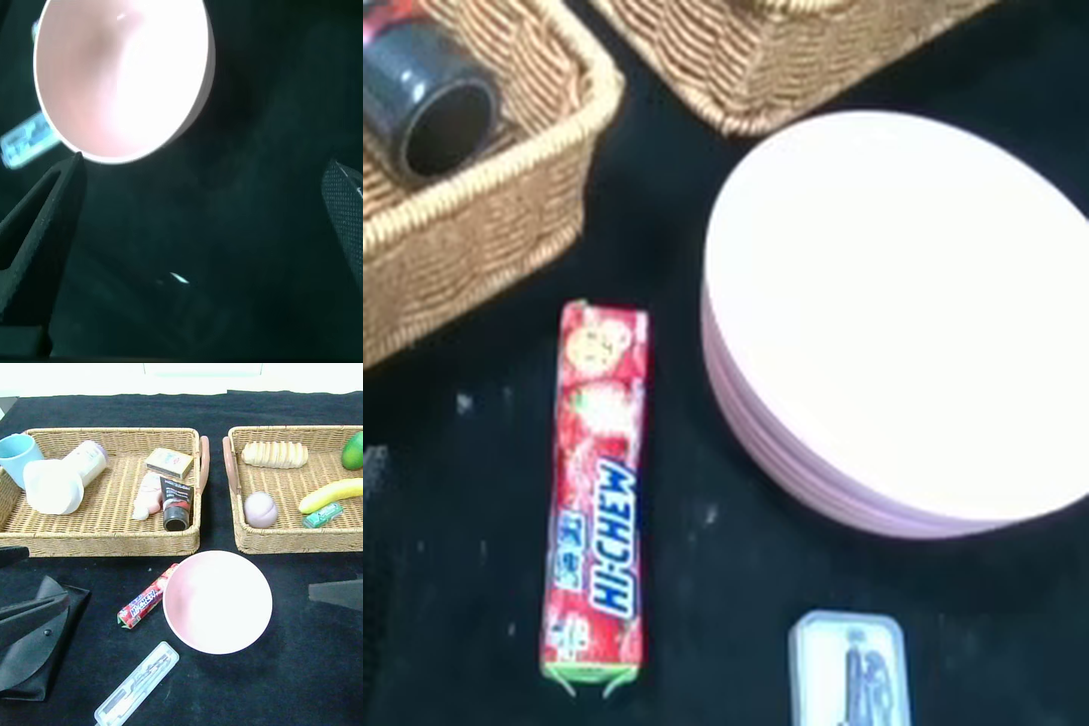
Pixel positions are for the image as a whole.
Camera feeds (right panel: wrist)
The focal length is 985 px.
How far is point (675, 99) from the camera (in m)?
0.405
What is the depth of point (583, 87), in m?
0.313
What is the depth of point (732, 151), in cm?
40.2
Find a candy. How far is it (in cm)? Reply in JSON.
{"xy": [593, 491], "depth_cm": 30.3}
